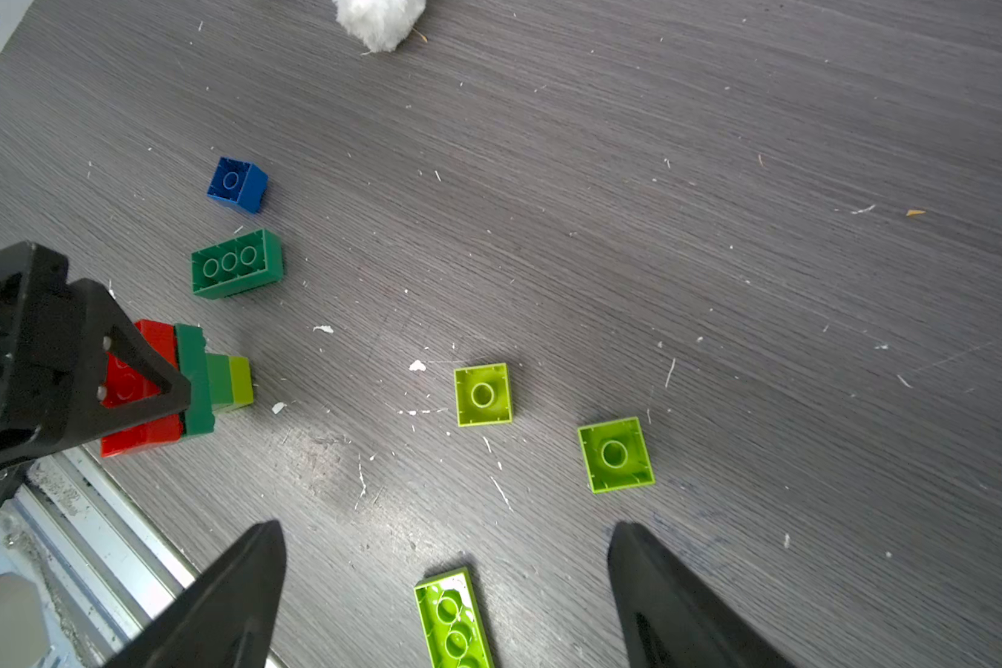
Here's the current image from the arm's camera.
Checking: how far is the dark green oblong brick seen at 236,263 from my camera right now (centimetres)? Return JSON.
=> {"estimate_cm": 29.6}
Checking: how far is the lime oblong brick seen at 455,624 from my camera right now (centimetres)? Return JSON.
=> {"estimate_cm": 23.1}
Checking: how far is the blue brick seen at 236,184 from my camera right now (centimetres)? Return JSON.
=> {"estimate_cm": 31.0}
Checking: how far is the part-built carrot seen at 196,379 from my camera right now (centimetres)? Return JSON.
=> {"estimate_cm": 24.4}
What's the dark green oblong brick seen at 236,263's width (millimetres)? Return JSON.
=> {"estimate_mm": 38}
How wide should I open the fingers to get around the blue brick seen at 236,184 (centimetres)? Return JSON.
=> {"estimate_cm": 4.1}
